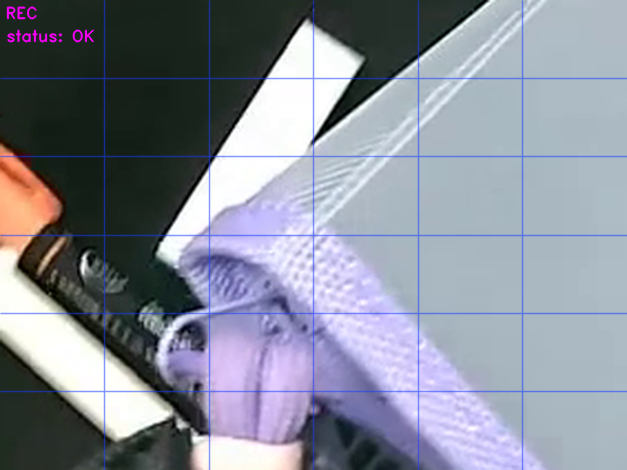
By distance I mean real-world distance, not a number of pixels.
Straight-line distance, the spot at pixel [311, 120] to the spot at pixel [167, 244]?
Around 4.5 cm.

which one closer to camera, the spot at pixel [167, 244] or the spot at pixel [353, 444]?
The spot at pixel [353, 444].

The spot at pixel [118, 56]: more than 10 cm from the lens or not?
Yes.

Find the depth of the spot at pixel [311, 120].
Around 23.9 cm.

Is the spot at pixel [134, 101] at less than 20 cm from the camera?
No.

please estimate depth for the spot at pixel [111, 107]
Around 24.2 cm.

